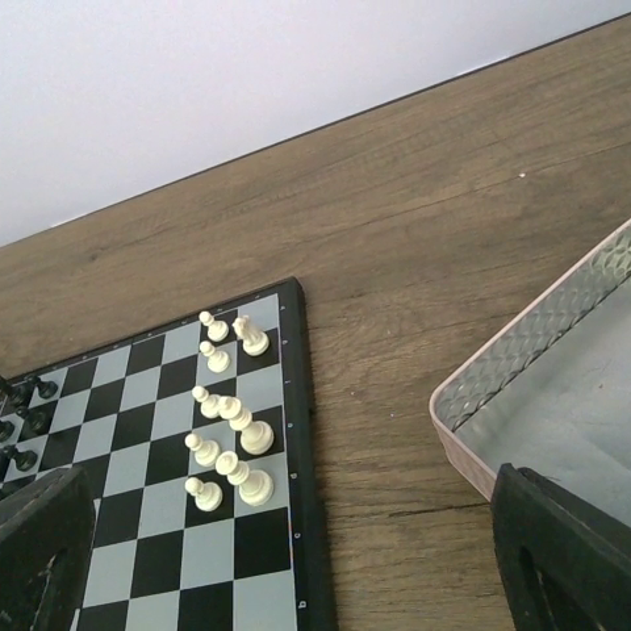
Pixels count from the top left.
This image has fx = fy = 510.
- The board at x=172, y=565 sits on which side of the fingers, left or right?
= left
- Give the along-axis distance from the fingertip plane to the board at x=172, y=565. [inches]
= 4.7
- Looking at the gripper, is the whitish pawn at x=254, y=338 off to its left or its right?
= left
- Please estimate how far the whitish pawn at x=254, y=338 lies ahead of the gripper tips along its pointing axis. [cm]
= 23.1
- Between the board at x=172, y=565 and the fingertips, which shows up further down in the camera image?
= the board at x=172, y=565
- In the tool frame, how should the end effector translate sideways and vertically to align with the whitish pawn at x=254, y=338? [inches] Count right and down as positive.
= -0.9, 3.4
